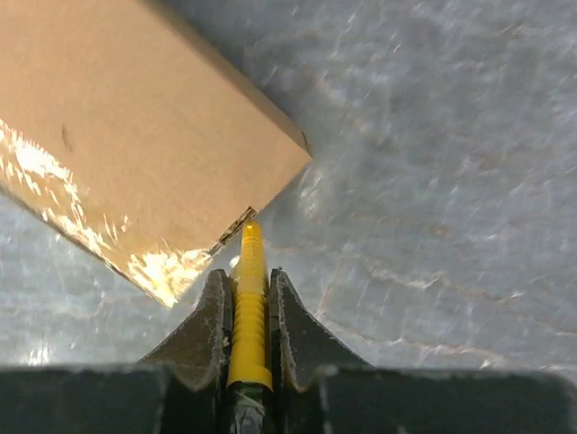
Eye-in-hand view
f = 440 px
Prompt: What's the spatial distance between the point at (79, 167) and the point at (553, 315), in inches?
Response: 10.3 in

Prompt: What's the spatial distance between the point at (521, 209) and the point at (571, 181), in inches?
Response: 1.1 in

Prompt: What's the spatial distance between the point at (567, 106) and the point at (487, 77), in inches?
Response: 1.7 in

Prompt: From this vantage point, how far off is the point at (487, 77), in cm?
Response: 22.5 cm

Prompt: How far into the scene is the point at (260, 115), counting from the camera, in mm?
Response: 164 mm

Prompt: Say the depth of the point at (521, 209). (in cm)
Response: 24.2 cm

